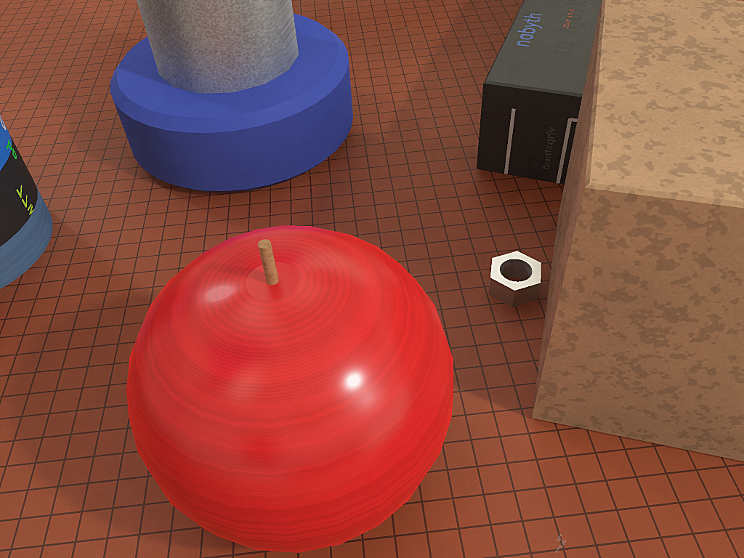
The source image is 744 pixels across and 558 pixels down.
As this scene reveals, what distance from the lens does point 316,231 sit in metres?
0.15

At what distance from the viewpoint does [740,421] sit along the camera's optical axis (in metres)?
0.17

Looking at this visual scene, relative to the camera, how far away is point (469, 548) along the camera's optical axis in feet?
0.54

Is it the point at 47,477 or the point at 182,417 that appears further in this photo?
the point at 47,477

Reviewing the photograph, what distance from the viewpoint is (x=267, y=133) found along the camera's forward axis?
0.816 ft

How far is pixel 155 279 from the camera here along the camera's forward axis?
23.6cm

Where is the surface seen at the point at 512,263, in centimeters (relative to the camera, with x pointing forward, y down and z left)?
(22.4, -0.5, -4.7)

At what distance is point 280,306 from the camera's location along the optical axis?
130 millimetres

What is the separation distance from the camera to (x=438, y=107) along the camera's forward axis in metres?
0.30

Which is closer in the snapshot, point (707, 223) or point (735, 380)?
point (707, 223)

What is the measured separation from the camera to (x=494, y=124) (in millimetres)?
253

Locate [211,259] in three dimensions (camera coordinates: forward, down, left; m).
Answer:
(0.145, -0.004, 0.035)

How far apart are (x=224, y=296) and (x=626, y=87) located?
10.2 cm

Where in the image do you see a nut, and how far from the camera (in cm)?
[517, 269], 22.6 cm

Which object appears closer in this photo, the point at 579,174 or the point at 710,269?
the point at 710,269

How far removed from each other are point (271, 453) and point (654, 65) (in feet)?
0.41

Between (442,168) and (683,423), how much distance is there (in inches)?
5.54

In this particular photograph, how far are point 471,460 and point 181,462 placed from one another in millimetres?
84
